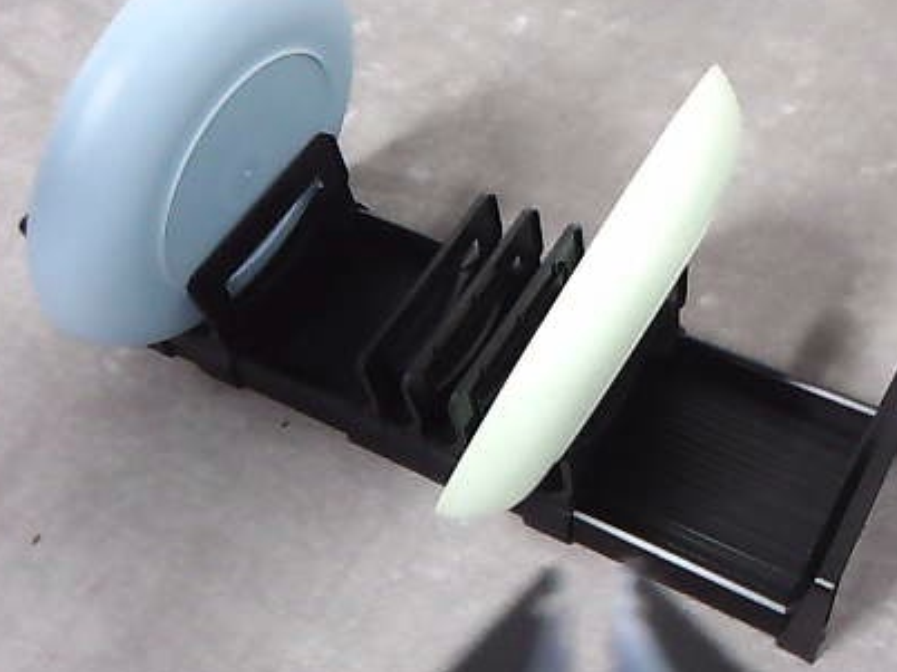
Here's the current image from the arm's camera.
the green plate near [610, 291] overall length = 17 cm
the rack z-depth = 45 cm
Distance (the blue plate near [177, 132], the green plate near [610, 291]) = 19 cm
